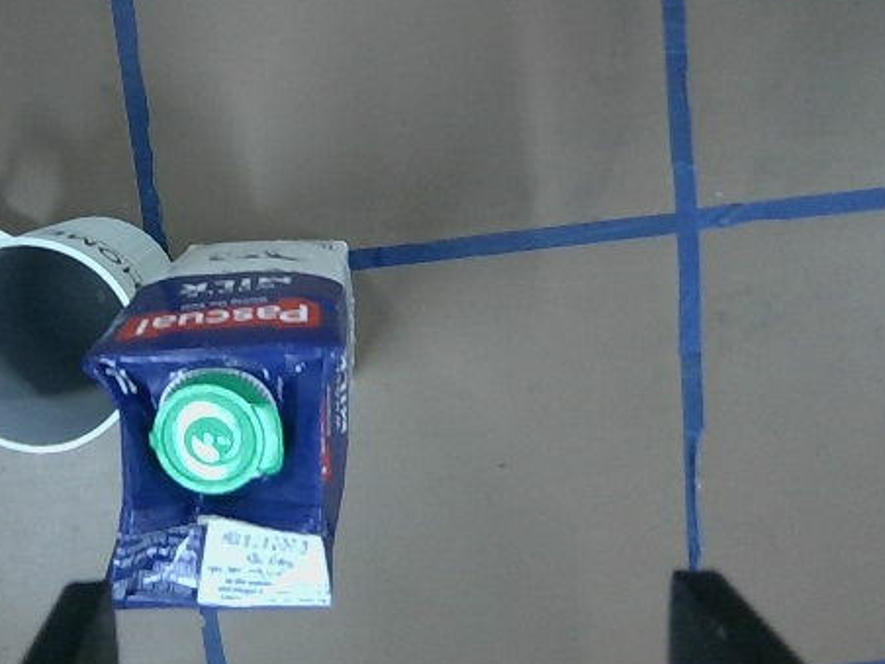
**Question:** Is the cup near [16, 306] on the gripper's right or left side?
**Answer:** left

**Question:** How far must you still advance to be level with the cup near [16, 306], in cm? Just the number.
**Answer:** 25.6

